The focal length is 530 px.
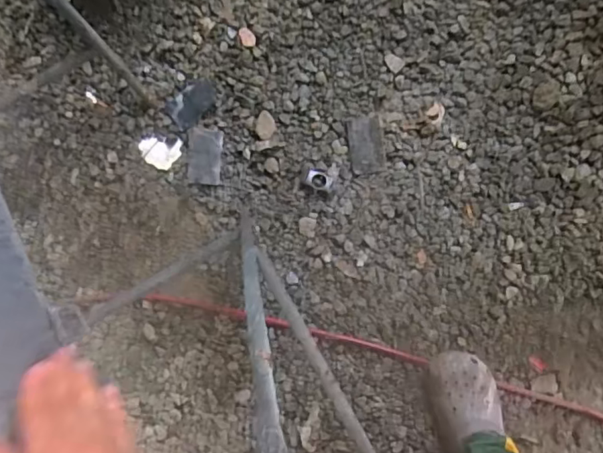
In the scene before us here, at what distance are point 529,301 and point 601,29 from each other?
0.544 meters

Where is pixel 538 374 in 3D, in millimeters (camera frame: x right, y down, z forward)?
(465, 289, 1038)

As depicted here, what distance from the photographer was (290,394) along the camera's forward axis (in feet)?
3.632

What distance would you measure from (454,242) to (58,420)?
85.6 centimetres

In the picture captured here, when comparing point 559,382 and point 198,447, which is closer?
point 559,382

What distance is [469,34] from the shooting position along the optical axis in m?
1.067

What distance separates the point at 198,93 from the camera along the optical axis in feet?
3.758

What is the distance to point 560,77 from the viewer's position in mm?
1030

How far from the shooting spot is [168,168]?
1.158 metres

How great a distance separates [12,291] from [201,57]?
843 mm

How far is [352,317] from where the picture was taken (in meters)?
1.091

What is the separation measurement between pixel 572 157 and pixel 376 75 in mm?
417

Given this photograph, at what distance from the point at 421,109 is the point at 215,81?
0.438m

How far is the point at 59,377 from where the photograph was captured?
396 millimetres

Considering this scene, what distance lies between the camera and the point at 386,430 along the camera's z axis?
1.084 metres

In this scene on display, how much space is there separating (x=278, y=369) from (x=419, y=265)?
36.2cm

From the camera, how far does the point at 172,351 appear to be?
45.43 inches

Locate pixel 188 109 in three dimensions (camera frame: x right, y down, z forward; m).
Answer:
(-0.243, -0.250, 1.147)

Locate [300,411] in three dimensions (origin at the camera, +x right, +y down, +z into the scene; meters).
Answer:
(-0.003, 0.382, 1.101)

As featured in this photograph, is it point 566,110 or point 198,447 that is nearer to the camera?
point 566,110
